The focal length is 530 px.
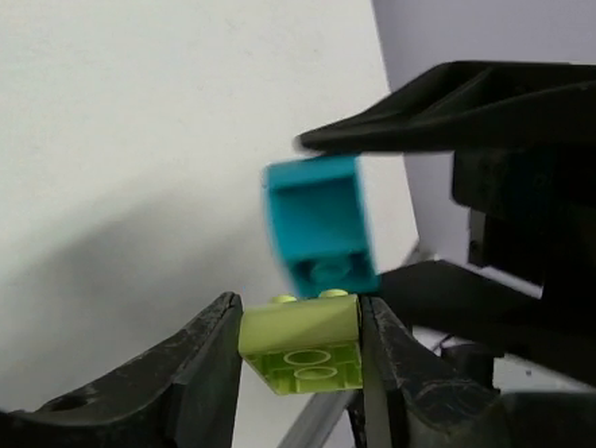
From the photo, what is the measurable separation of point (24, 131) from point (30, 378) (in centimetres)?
12.5

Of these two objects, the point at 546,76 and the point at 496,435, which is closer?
the point at 496,435

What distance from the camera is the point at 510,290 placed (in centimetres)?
20.5

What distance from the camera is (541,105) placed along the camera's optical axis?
0.513 feet

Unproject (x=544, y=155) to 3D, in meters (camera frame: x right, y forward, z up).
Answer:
(0.089, 0.189, 0.025)

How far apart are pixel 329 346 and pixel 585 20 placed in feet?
2.235

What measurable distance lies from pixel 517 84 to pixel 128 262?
240 mm

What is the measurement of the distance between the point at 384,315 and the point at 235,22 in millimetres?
372

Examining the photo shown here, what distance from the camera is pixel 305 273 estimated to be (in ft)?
0.615

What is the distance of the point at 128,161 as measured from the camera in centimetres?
33.4

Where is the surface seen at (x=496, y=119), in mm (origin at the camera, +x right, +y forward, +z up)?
(61, 162, 32)

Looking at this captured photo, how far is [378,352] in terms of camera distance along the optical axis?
3.98 inches

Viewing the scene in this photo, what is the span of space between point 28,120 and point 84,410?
0.250 metres

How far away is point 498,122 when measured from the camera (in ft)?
0.530

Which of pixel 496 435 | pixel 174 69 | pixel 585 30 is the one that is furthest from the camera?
pixel 585 30

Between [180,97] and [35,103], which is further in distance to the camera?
[180,97]

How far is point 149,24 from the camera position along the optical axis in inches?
14.02

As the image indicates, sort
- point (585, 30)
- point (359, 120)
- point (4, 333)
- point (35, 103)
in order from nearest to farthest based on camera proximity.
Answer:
point (359, 120) → point (4, 333) → point (35, 103) → point (585, 30)

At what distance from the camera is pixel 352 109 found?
624 millimetres

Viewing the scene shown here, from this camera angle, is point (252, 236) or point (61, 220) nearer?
point (61, 220)

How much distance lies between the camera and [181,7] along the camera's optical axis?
0.385m

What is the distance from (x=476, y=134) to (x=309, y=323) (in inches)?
3.13

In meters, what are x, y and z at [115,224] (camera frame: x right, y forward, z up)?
(-0.109, 0.321, -0.001)
